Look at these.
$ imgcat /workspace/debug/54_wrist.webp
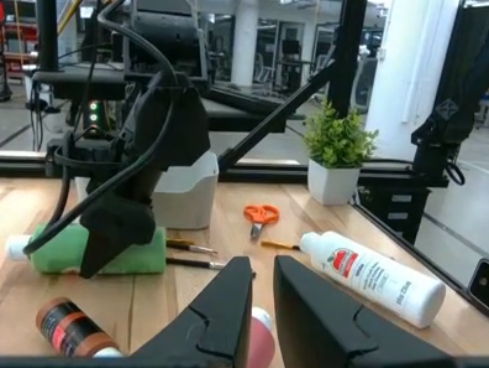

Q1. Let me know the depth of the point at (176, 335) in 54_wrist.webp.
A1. 62 millimeters

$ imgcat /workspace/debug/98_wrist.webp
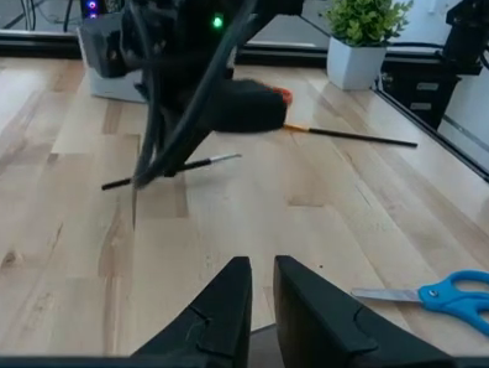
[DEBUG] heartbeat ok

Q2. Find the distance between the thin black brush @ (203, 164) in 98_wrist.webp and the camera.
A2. 394 millimeters

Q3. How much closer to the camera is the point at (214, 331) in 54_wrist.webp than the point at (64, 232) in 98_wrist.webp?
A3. 225 millimeters

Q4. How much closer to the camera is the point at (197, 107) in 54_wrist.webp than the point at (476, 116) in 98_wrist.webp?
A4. 2358 millimeters

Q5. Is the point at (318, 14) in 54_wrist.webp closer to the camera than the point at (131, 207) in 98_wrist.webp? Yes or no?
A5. no

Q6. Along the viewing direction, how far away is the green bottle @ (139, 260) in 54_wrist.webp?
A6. 401 millimeters

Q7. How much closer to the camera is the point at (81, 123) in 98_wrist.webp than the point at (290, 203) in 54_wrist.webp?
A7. 180 millimeters

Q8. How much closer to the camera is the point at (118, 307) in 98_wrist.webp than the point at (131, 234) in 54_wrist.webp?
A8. 101 millimeters

